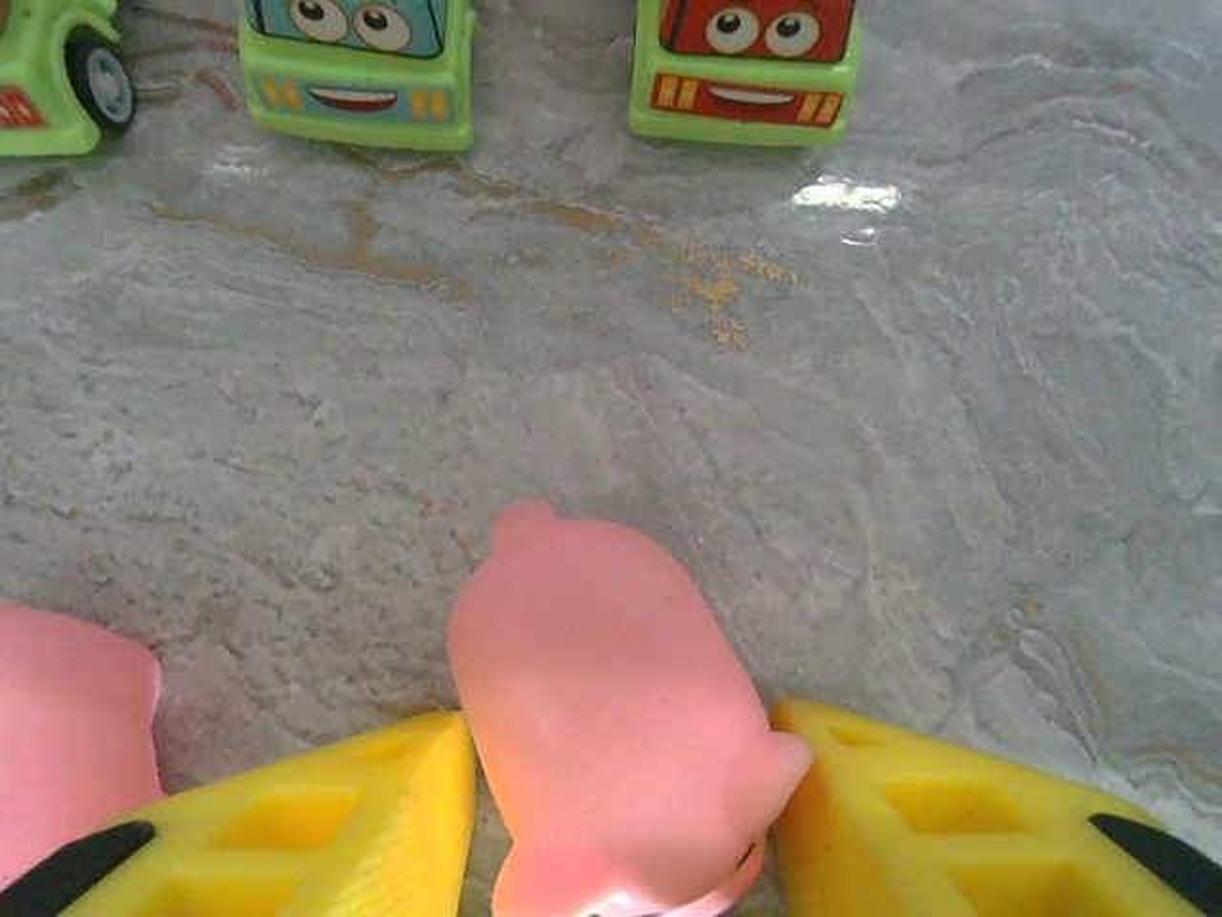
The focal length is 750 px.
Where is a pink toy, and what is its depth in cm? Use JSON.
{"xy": [638, 768], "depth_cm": 7.4}
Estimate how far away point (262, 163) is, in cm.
10.7
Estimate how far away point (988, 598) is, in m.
0.10
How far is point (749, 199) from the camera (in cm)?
10.8
